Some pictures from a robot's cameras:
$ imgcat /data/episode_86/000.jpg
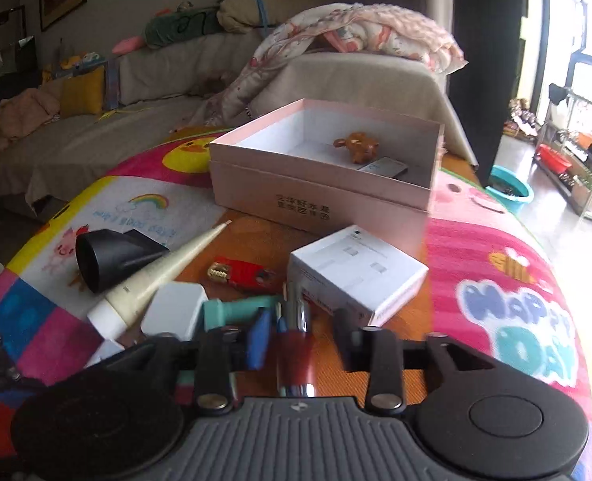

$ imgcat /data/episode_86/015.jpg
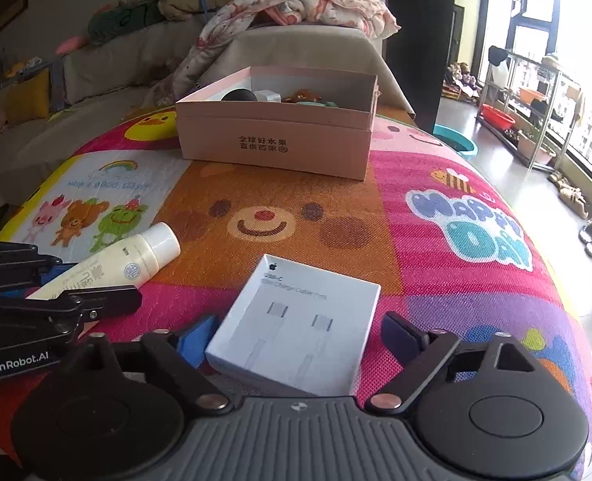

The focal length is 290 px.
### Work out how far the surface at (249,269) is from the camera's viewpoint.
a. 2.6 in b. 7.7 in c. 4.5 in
b. 7.7 in

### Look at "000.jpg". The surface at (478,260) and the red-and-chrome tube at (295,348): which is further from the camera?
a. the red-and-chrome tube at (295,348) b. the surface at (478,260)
b. the surface at (478,260)

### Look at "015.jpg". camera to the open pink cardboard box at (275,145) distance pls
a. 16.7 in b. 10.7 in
b. 10.7 in

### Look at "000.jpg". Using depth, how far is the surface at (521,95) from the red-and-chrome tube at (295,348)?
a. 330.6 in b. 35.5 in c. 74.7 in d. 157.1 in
d. 157.1 in

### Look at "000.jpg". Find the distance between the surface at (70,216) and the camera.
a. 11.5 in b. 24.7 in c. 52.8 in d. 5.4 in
a. 11.5 in

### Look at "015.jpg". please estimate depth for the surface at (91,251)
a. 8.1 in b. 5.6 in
a. 8.1 in

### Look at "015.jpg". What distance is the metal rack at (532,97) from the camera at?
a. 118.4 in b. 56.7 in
b. 56.7 in

